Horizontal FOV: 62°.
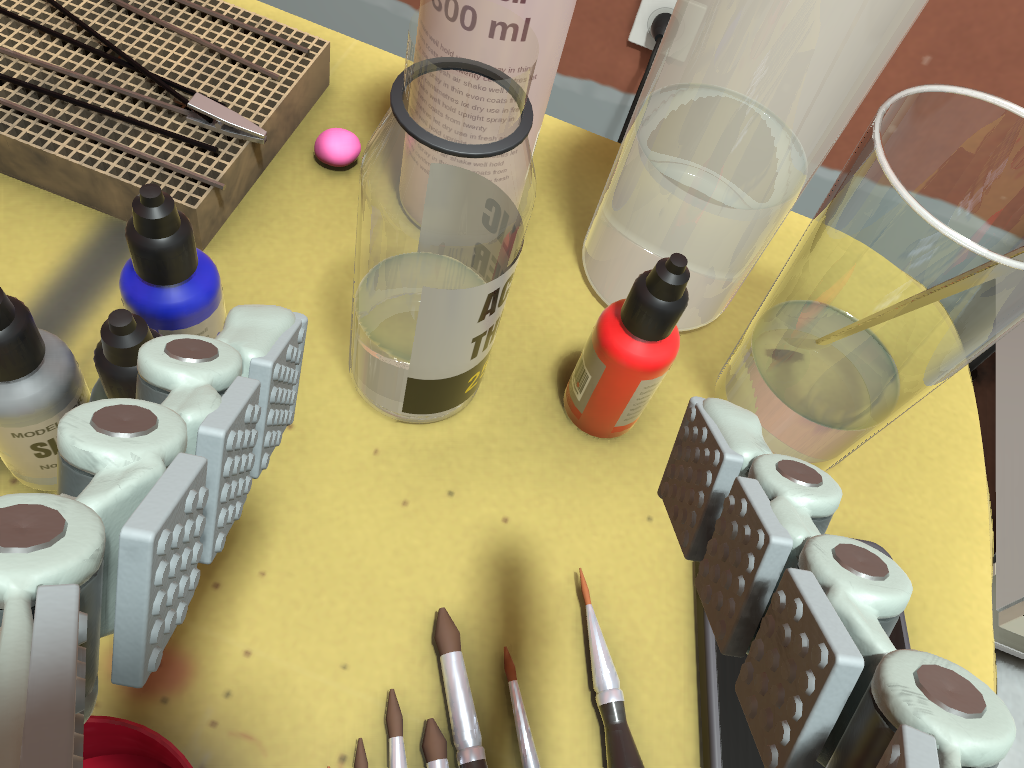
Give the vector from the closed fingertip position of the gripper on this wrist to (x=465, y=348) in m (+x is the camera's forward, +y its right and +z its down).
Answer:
(0.128, -0.012, -0.022)

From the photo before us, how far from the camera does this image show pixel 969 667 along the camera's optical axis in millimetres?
306

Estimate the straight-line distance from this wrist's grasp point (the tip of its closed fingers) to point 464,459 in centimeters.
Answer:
16.4

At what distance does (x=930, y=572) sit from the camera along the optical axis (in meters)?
0.324

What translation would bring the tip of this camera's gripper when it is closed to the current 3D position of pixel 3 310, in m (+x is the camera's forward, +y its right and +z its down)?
(0.068, -0.127, -0.030)

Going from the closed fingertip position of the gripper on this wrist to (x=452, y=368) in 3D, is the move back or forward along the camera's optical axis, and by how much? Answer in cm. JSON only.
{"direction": "forward", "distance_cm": 13.5}

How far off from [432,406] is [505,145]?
0.371 ft

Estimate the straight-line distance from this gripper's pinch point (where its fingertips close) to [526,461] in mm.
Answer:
168

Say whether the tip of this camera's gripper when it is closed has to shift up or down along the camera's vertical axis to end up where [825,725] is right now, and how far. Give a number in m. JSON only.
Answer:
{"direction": "down", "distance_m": 0.030}

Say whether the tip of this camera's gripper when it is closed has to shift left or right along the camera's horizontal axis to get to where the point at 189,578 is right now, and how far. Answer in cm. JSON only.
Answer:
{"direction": "left", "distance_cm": 3.7}

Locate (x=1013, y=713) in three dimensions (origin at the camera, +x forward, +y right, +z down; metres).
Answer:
(1.043, 0.616, 0.405)

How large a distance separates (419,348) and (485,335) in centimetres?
2.3

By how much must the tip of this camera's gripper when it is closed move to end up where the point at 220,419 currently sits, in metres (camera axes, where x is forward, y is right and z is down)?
(-0.035, -0.036, -0.006)

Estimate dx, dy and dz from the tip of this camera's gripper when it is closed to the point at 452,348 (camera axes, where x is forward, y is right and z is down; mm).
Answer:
(125, -16, -22)

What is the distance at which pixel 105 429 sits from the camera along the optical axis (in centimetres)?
10.3

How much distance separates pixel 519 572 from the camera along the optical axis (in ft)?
0.958

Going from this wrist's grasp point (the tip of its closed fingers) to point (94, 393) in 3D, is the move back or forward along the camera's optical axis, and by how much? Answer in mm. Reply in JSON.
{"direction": "forward", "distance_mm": 91}

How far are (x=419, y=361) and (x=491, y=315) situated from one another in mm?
29

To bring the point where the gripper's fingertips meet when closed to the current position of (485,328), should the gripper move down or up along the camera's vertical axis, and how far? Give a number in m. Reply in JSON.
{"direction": "up", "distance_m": 0.029}

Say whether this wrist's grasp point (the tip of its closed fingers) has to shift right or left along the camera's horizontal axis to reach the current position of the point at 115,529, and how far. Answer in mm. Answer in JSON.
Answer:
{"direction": "left", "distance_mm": 42}
